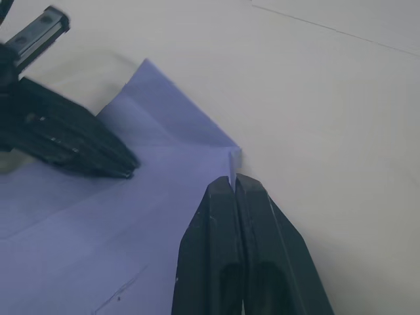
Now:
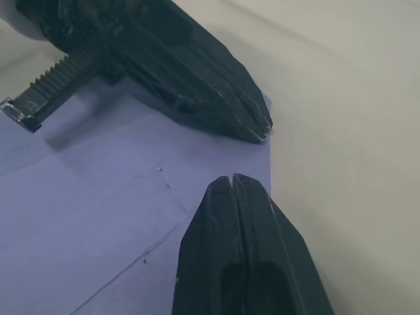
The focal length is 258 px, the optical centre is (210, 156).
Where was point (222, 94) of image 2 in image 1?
moved
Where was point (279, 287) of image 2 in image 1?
on the gripper
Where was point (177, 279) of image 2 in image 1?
on the gripper
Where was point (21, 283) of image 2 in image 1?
out of view
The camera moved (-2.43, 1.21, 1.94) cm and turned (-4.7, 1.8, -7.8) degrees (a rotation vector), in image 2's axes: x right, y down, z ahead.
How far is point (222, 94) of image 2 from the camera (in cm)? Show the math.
Match in image 1: it moved, so can't triangulate
Estimated depth ~ 9.8 cm
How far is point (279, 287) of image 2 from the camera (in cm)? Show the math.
Match in image 1: it moves with the camera, so can't triangulate
Estimated depth ~ 5.5 cm
